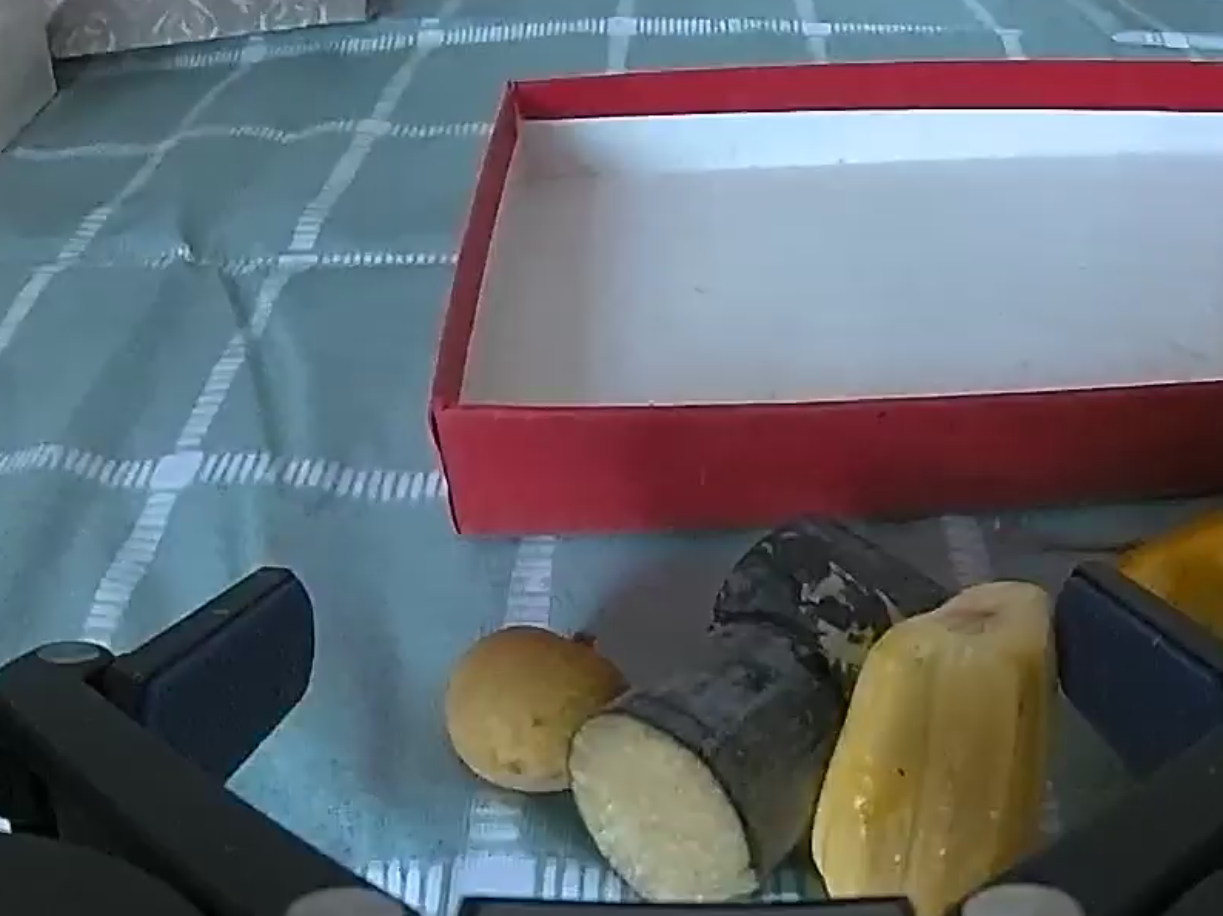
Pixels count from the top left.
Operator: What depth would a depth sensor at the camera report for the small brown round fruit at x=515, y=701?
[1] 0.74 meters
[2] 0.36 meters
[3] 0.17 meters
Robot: 3
